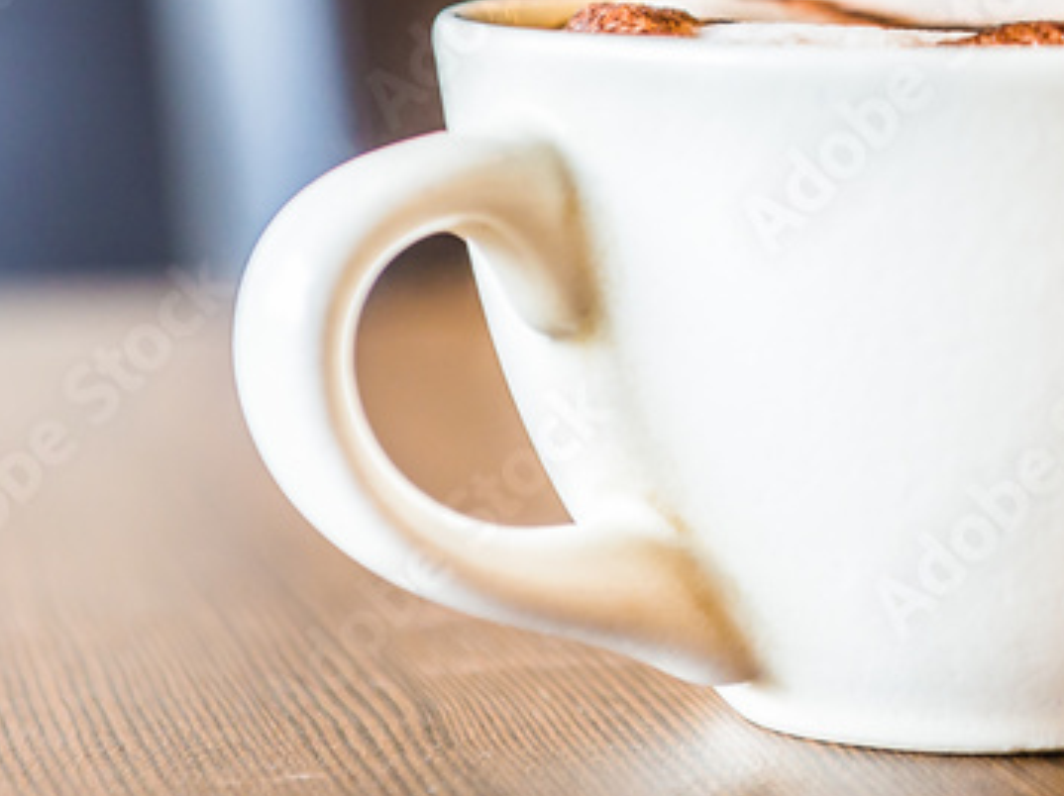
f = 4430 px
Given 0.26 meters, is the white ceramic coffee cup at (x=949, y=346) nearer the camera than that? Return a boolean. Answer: False
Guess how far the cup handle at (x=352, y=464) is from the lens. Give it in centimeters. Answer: Around 38.6 centimeters
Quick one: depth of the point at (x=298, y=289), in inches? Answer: Around 15.3 inches
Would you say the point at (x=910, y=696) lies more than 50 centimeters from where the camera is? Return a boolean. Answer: False
